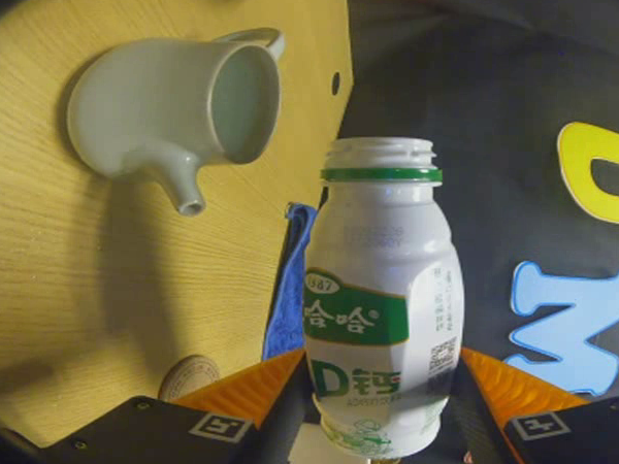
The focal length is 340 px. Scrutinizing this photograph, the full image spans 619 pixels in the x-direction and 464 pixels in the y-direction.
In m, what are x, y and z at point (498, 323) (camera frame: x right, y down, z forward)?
(0.395, 0.215, 0.612)

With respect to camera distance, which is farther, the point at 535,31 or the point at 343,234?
the point at 535,31

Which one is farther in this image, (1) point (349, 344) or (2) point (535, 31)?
(2) point (535, 31)

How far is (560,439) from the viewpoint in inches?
2.06

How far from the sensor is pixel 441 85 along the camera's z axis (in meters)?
0.69

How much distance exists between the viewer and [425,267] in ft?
0.32

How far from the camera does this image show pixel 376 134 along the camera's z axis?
0.74 metres

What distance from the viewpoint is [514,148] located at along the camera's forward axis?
0.64m

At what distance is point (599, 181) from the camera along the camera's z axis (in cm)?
59.2

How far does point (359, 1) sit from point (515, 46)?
0.43 m

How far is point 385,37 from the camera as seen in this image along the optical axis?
0.72 m

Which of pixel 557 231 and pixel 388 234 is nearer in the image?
pixel 388 234

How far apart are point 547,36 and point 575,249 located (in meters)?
0.65

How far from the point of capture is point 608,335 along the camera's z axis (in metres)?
0.52

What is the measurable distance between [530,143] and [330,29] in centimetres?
51.7

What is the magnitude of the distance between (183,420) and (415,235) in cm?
9.4

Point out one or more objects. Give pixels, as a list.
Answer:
- white water bottle (382,298)
- pale green teapot (170,112)

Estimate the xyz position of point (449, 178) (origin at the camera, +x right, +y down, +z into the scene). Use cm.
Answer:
(29.6, -13.6, 68.1)
